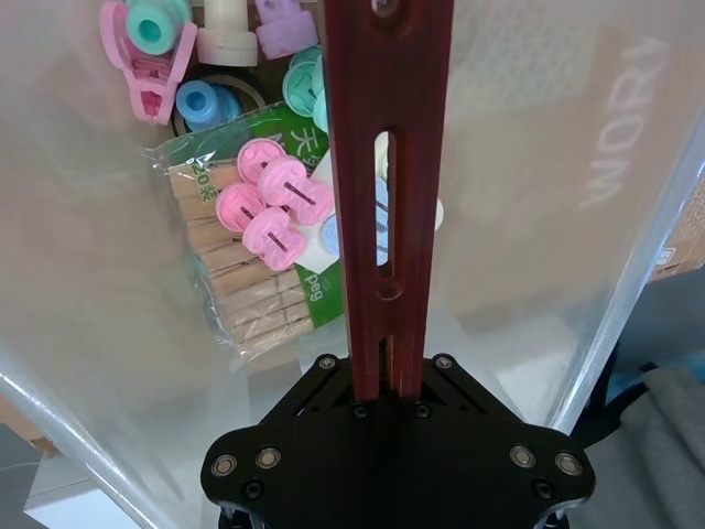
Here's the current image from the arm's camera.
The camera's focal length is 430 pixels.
the surface at (686, 86) distance to camera (inches) = 11.3
greater camera distance (the surface at (311, 139), the surface at (567, 312)) = surface at (567, 312)
nearest pick (the surface at (387, 432), the surface at (576, 81)) = surface at (387, 432)
the surface at (156, 169) depth (inches) = 8.0
Distance (the surface at (467, 326), the surface at (311, 139)) (inches) = 9.6
range to the surface at (467, 326) (inches) = 15.3
the surface at (686, 86) to the surface at (567, 312) dist (inches) = 8.1
